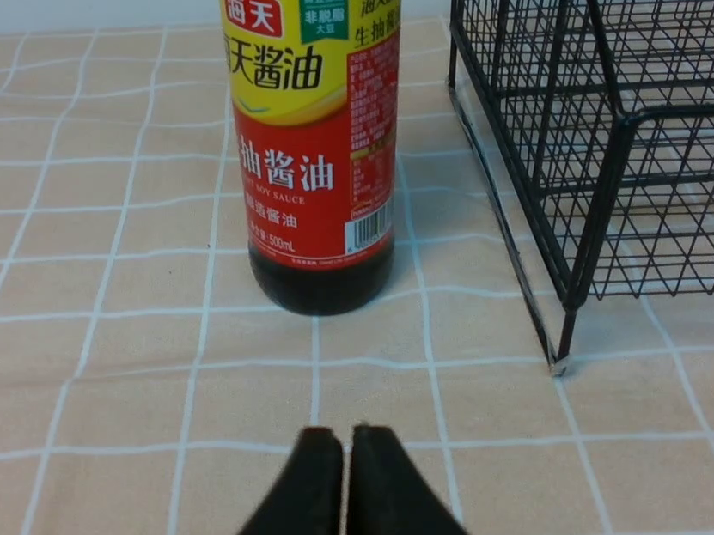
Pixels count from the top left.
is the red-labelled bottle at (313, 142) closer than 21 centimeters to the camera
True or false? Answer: False.
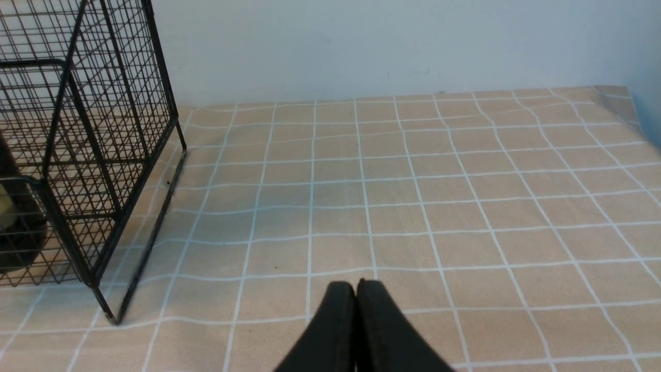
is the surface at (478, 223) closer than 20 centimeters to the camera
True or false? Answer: False.
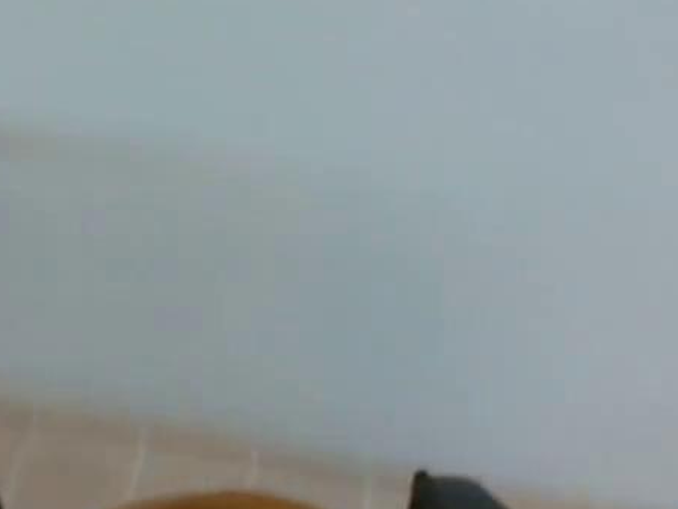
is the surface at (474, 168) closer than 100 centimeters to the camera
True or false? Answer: True.
